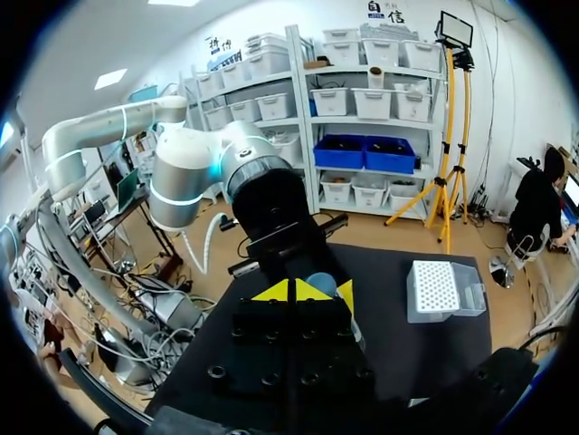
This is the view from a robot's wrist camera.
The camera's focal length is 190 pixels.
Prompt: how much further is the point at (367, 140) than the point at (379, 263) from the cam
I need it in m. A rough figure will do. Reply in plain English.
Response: That's about 1.3 meters.

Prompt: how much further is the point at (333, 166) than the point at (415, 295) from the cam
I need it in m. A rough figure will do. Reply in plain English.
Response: That's about 1.3 meters.

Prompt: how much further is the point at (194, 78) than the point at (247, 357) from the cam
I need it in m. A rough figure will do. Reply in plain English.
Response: That's about 1.4 meters.

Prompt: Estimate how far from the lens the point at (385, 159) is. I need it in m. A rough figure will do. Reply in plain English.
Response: Depth: 1.3 meters.

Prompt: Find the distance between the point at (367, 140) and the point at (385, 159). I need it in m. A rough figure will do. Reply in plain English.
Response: ~0.5 meters

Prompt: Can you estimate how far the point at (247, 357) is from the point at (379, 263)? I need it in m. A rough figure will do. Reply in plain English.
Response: Approximately 0.5 meters.

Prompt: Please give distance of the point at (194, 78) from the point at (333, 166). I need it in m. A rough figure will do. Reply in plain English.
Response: ~1.8 meters

